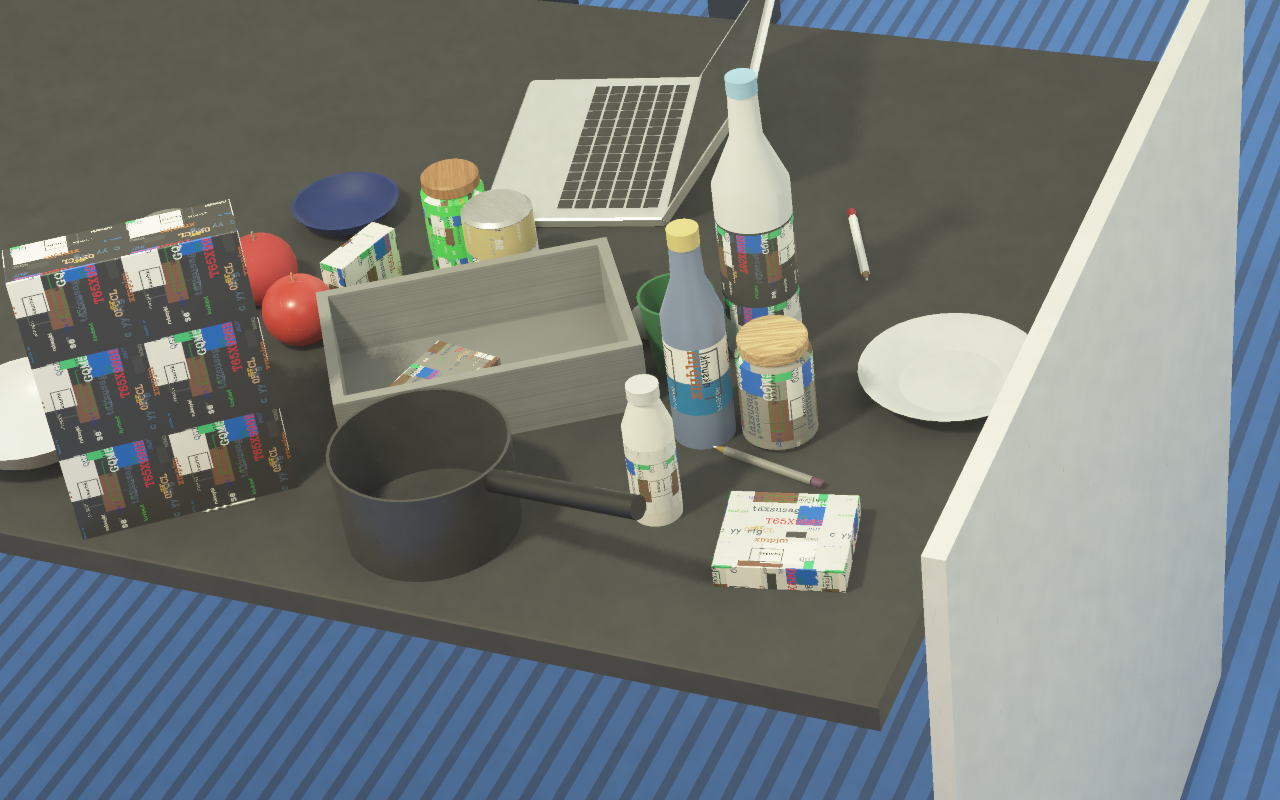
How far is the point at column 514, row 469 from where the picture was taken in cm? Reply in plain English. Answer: Roughly 236cm from the viewpoint.
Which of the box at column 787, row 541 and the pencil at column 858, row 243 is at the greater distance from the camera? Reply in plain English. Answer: The farther one is the pencil.
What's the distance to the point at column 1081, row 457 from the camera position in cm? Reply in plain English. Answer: About 242cm.
